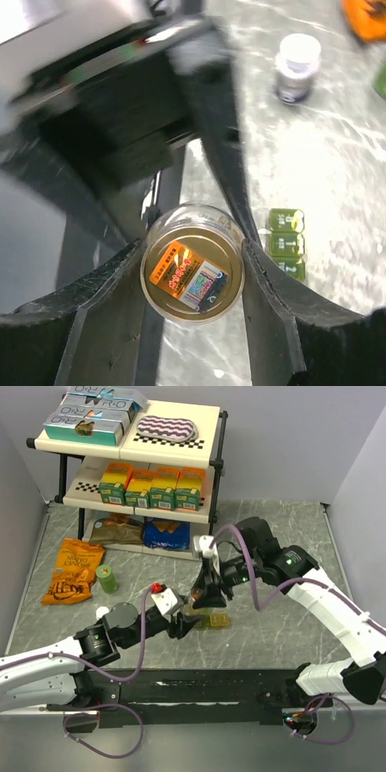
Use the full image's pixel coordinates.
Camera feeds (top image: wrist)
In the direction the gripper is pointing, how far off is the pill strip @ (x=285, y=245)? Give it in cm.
The pill strip @ (x=285, y=245) is 13.9 centimeters ahead.

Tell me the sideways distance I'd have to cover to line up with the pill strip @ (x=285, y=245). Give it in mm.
98 millimeters right to line up with the pill strip @ (x=285, y=245).

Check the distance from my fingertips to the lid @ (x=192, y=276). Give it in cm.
About 2.4 centimeters.

